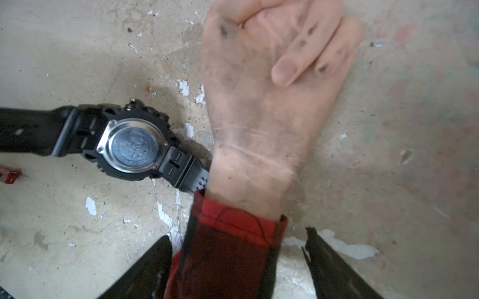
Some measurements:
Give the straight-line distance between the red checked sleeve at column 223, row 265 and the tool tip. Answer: 18 mm
